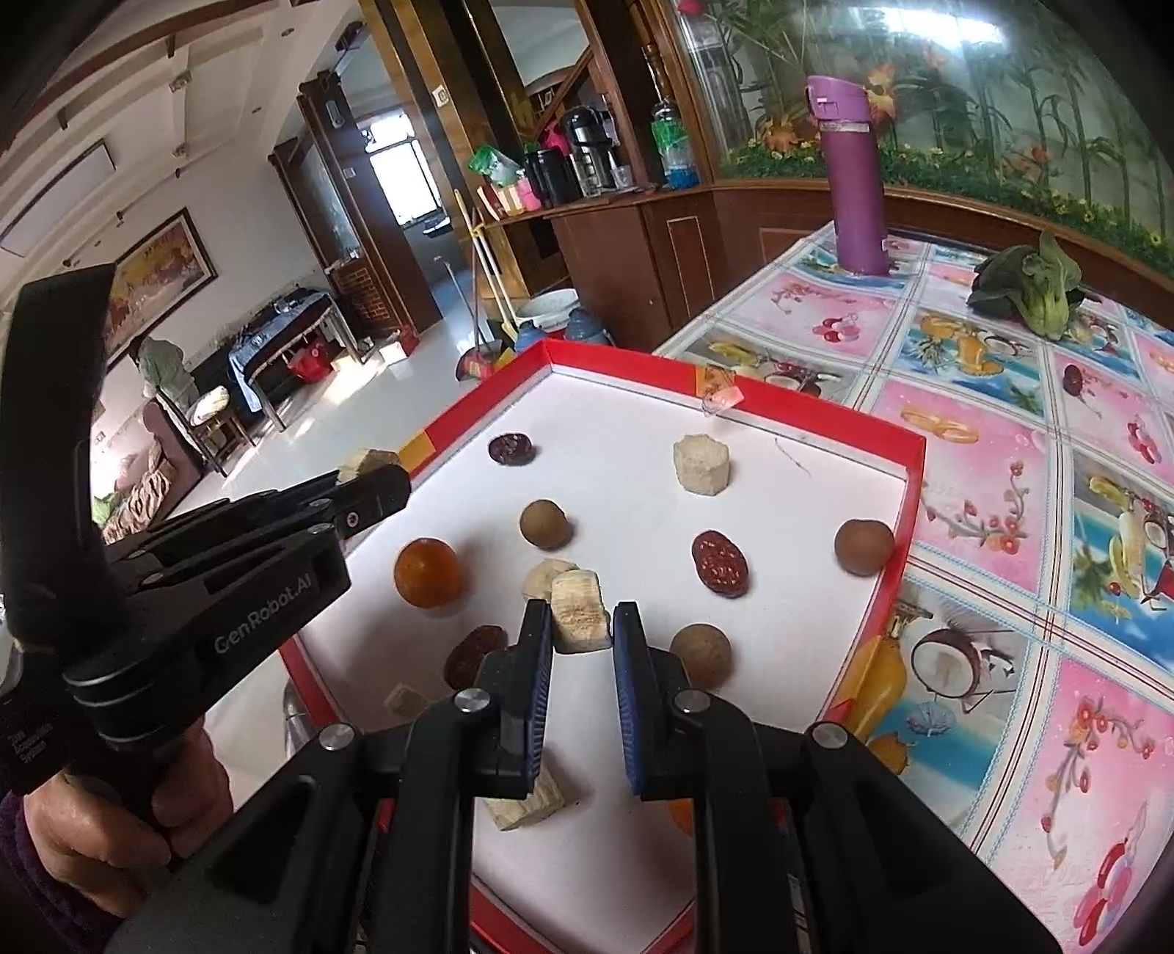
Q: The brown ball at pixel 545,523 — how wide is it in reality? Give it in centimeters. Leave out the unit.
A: 2.6
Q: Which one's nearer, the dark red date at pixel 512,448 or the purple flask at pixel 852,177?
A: dark red date
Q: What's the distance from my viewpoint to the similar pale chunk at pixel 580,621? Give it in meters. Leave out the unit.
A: 0.111
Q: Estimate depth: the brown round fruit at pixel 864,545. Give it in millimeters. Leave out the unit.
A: 153
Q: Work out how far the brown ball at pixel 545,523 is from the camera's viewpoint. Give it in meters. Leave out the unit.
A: 0.200
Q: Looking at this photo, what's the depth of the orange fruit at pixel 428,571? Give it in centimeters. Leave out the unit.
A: 18.8
